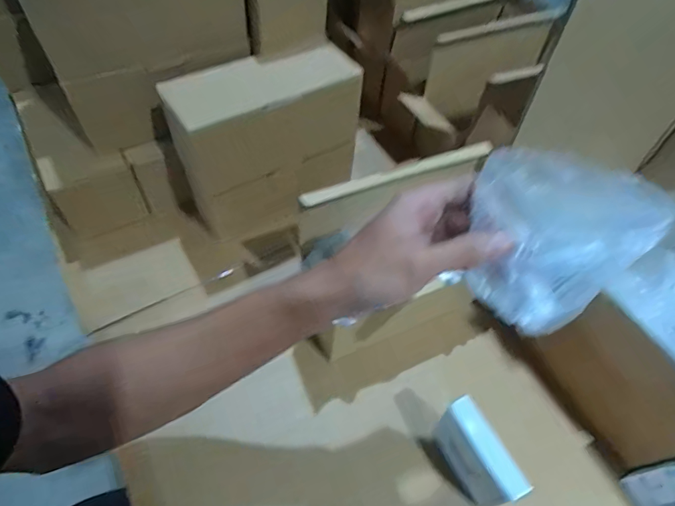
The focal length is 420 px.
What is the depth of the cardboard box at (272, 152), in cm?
54.9
